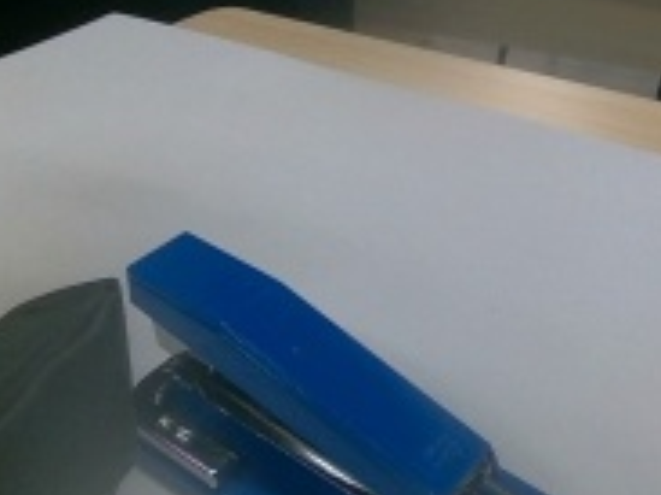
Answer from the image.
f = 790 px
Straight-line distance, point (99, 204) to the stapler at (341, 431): 8.7 in.
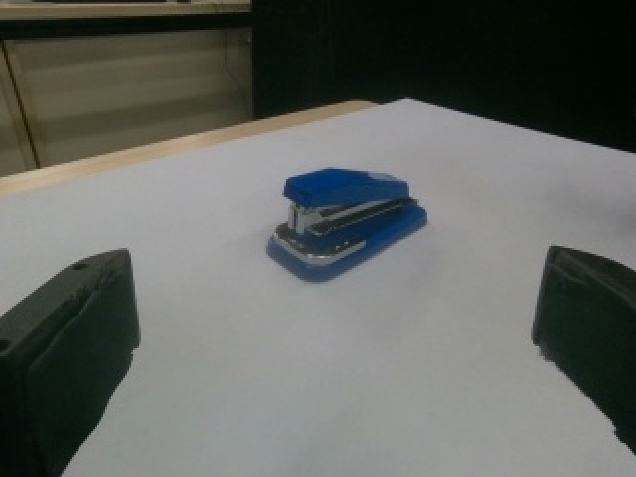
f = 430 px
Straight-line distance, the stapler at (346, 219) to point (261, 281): 2.9 in.
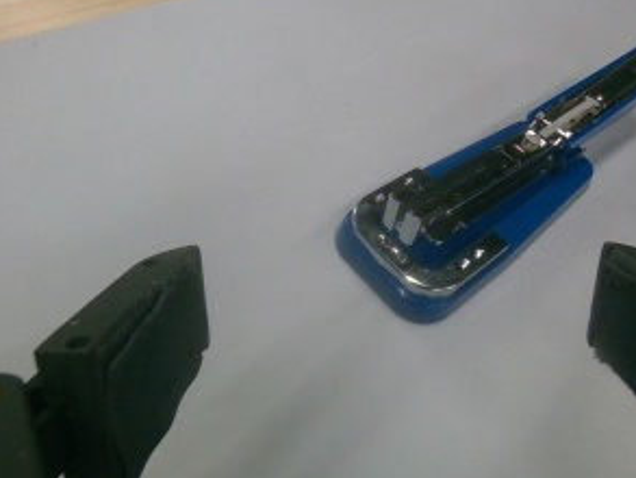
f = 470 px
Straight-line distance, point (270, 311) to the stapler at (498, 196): 4.0 in.
